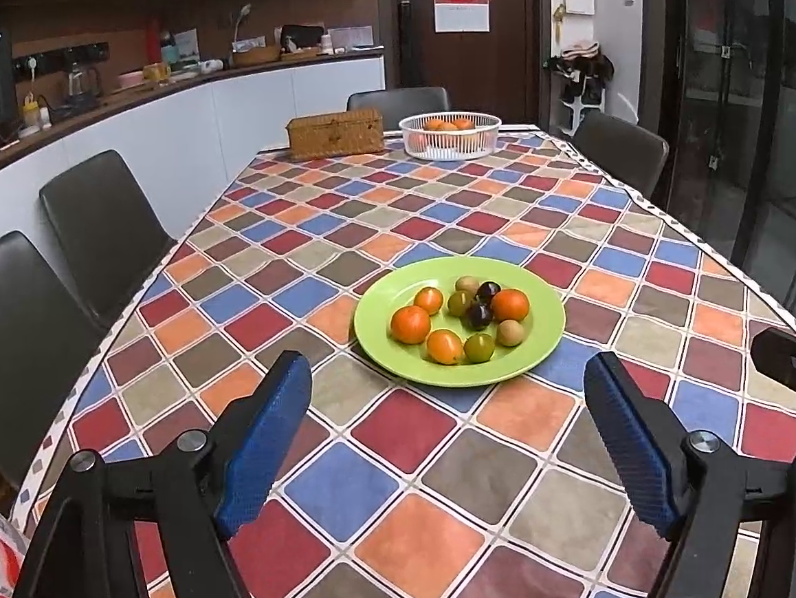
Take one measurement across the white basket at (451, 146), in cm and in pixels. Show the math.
Real size ≈ 23.7 cm
Opposite edges: (402, 136), (498, 136)
Apparent size = 498 - 402 = 96 px
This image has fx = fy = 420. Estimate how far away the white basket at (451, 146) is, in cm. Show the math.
Distance from the camera = focal length * real size / apparent size = 420 * 23.7 / 96 = 103.7 cm
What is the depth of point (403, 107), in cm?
139.9
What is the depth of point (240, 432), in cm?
8.3
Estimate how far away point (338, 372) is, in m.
0.385
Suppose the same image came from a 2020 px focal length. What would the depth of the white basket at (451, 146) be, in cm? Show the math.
Distance from the camera = focal length * real size / apparent size = 2020 * 23.7 / 96 = 498.7 cm
